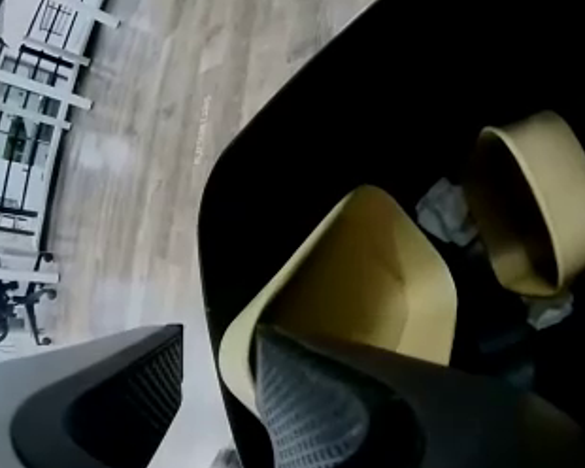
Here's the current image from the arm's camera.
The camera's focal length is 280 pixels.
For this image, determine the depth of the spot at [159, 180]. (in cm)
About 69.4 centimetres.
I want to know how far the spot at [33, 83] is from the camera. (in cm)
About 102.0 centimetres.
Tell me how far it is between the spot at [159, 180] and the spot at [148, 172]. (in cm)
About 8.7 centimetres.
